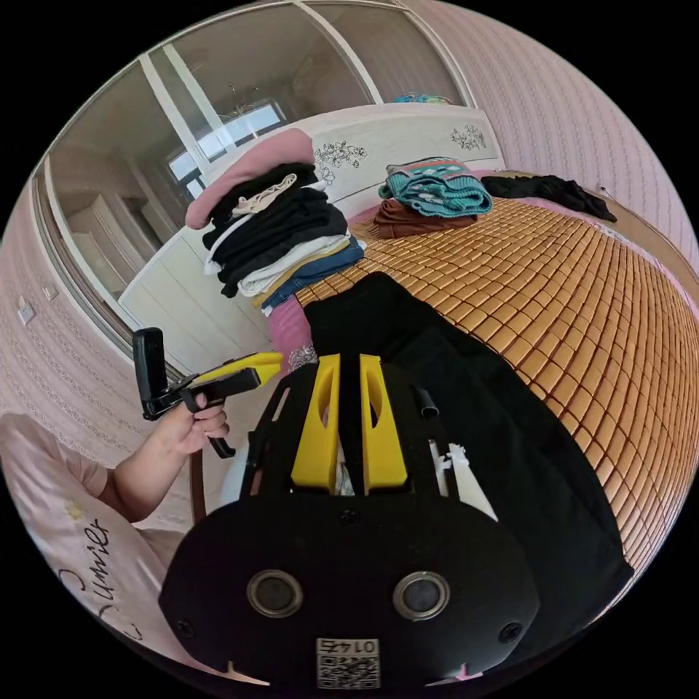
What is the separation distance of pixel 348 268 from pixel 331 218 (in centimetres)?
13.0

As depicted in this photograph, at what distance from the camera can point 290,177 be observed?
13.02 inches

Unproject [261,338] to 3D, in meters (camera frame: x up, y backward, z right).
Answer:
(0.120, -1.234, -0.584)

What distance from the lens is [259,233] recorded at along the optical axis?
1.213ft

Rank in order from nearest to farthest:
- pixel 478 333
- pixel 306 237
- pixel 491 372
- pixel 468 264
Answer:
pixel 491 372 → pixel 478 333 → pixel 468 264 → pixel 306 237

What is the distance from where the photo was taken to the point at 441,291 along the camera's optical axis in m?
0.301

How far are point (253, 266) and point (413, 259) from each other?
36.0cm

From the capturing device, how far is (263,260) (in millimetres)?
409

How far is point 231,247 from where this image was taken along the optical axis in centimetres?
38.2

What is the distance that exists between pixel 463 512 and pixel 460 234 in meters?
0.557

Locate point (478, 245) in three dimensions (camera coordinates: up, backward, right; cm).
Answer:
(23.9, -35.2, 27.2)

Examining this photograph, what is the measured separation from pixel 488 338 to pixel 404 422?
0.209 metres

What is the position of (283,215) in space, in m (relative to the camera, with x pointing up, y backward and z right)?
(0.292, -0.352, -0.142)

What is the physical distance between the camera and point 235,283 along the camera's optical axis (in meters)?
0.435

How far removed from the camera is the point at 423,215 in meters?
0.416

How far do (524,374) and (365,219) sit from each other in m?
0.811

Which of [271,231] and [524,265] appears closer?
[524,265]

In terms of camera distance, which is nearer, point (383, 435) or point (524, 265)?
point (383, 435)

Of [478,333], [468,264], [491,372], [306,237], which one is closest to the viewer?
[491,372]

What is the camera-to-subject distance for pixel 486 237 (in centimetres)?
36.2

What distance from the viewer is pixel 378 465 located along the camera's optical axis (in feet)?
0.202

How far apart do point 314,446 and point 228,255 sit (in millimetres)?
503

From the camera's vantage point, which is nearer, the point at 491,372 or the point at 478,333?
the point at 491,372
